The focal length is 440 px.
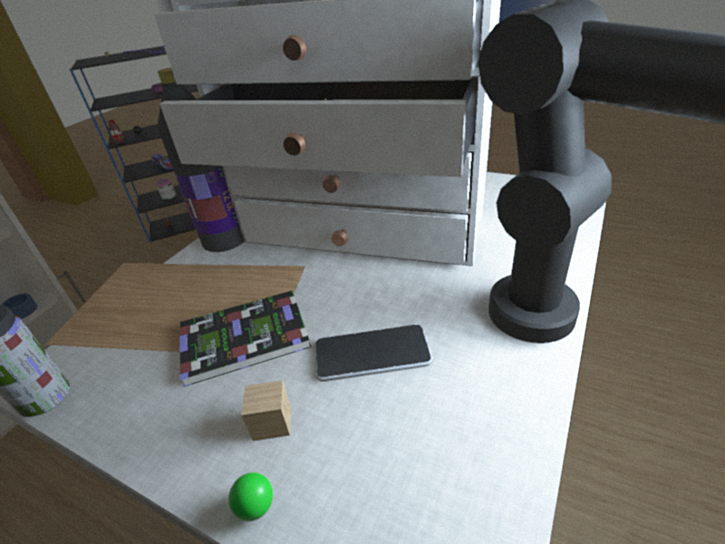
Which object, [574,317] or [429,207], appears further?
[429,207]

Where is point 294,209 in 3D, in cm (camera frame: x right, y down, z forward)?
(-11.5, -10.5, 74.3)

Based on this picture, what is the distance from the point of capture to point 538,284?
1.780 ft

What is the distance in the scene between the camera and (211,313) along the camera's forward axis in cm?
66.2

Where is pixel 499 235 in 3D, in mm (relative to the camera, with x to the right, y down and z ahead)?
(245, -66, 781)

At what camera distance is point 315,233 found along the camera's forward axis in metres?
0.76

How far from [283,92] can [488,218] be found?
0.43 m

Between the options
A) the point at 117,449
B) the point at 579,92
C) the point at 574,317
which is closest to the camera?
the point at 579,92

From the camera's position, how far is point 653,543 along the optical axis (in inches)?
43.59

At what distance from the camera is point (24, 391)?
52.5 cm

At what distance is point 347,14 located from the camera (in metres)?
0.49

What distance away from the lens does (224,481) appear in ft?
1.52

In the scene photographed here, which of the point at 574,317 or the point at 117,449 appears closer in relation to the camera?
the point at 117,449

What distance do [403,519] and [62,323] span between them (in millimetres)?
1883

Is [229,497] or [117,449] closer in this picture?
[229,497]

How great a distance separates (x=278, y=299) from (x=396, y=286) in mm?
185

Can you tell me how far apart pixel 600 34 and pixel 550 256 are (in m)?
0.23

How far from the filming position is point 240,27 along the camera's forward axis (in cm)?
53.7

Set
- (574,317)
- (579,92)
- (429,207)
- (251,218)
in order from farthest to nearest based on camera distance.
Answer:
1. (251,218)
2. (429,207)
3. (574,317)
4. (579,92)

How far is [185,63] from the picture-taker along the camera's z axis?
590 mm

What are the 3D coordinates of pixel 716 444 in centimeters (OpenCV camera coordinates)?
(104.5, 51.0, 129.2)

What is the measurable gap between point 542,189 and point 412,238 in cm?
27.3

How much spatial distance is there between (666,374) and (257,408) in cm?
155.9
